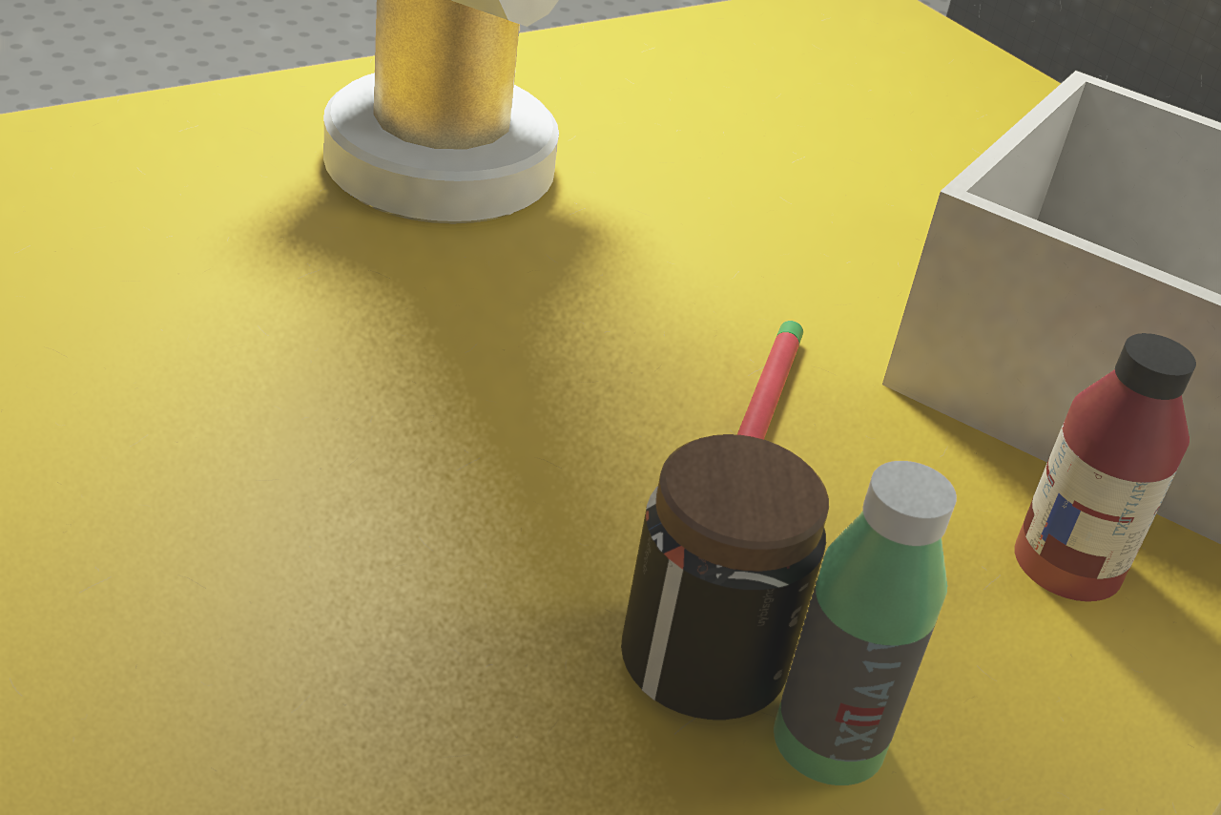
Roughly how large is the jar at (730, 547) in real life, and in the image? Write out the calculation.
Actual size: about 11.3 cm
Edges: (683, 713), (761, 439)
Size in pixels = sqrt((761 - 683)^2 + (713 - 439)^2) = 285 px
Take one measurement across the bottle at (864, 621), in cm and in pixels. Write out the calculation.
Actual size: about 4.4 cm
Edges: (810, 603), (927, 642)
Size in pixels = sqrt((927 - 810)^2 + (642 - 603)^2) = 123 px
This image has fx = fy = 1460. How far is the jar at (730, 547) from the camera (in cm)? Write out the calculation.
Depth = focal length * actual size / size in pixels = 1460 * 11.3 / 285 = 57.9 cm
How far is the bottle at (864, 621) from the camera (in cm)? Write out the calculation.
Depth = focal length * actual size / size in pixels = 1460 * 4.4 / 123 = 52.2 cm
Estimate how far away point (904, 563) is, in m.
0.509
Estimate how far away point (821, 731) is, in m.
0.558
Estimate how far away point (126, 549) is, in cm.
62.5
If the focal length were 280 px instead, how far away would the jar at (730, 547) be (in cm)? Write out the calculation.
Depth = focal length * actual size / size in pixels = 280 * 11.3 / 285 = 11.1 cm
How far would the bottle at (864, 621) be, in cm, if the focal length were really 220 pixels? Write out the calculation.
Depth = focal length * actual size / size in pixels = 220 * 4.4 / 123 = 7.9 cm
